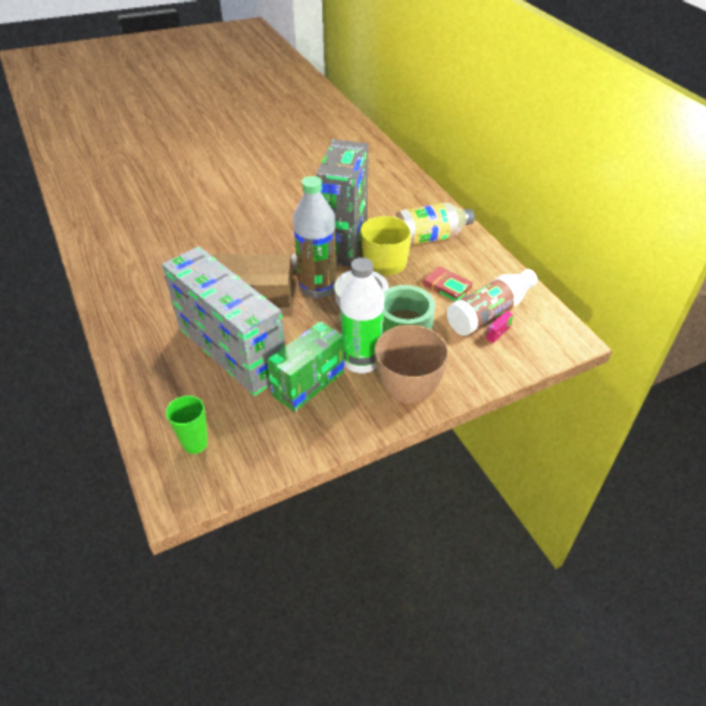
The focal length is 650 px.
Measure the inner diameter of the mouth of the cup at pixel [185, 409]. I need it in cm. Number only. 4.6
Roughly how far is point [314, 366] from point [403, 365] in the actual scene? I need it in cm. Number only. 16.0
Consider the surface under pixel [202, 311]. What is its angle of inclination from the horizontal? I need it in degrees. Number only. 90
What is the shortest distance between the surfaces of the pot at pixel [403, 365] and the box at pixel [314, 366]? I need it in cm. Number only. 4.9
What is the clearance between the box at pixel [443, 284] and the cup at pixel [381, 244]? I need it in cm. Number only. 5.2
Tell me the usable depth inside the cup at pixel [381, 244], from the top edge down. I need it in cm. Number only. 6.8
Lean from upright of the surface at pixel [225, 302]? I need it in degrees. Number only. 90
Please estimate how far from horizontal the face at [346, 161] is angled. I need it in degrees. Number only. 0
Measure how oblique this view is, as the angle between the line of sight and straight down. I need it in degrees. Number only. 44
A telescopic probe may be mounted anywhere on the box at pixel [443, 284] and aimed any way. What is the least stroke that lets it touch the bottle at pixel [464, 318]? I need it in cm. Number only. 2.8
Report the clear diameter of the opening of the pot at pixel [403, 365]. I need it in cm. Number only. 10.4
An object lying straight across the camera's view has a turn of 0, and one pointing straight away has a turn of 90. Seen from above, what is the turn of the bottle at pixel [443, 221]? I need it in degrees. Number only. 18
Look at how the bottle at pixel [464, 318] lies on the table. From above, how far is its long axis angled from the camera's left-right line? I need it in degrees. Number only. 38
